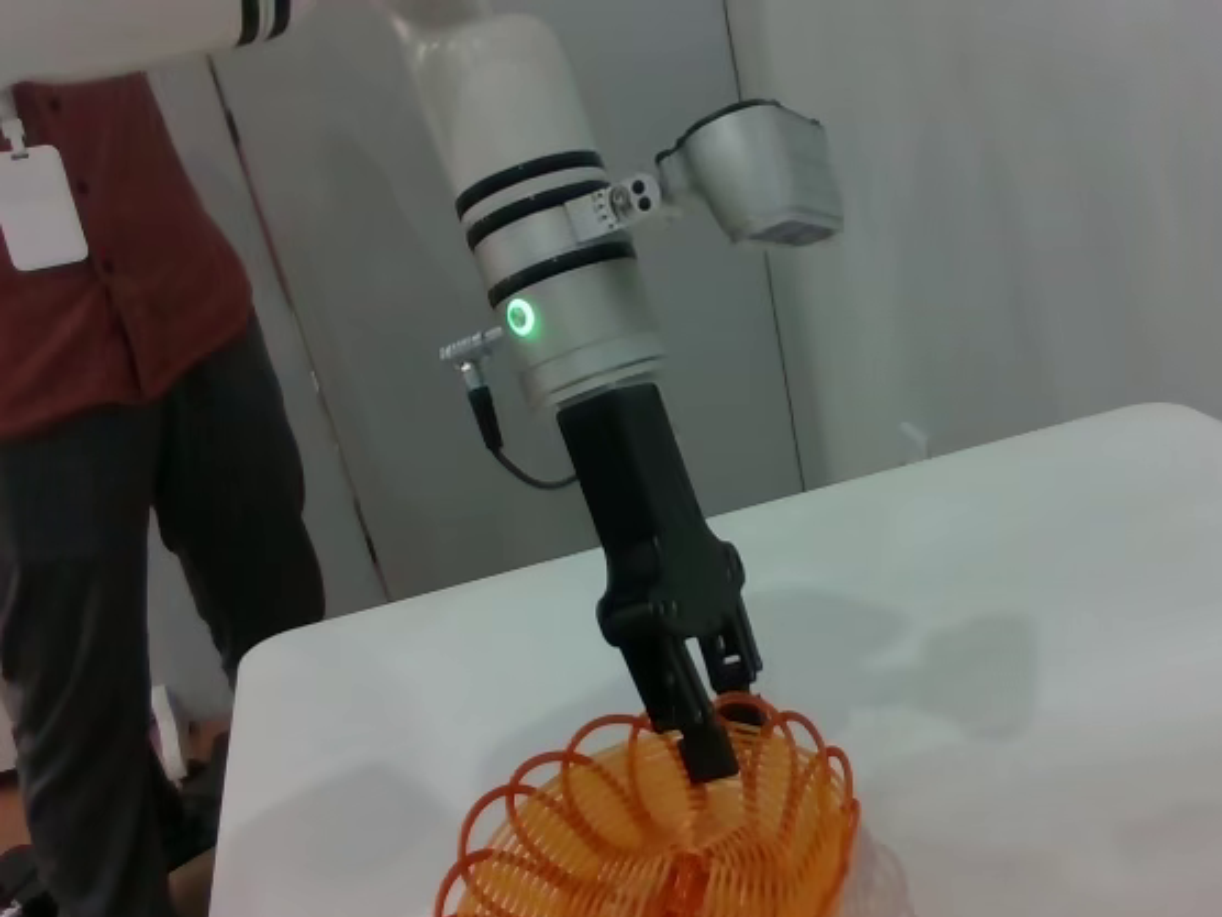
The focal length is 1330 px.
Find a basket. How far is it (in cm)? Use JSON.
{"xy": [642, 911], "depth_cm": 46.6}
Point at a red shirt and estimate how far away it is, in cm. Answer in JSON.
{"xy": [100, 330], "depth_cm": 122.5}
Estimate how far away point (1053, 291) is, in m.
1.280
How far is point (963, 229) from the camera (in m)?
1.437
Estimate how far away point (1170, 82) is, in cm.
100.2
